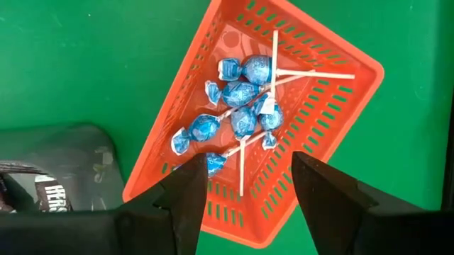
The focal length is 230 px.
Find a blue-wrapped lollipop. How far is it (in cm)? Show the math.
Position in the image: (256, 69)
Edge pixels: (218, 70), (271, 70)
Span in the image = 271 - 218 = 53 px
Real span ≈ 3.9 cm
Distance = focal length · real span / span in the image = 230 · 3.9 / 53 = 16.9 cm
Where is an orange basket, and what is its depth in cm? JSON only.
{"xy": [322, 103], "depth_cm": 17.4}
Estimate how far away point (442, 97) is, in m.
0.218
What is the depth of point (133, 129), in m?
0.192
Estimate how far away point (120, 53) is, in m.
0.173
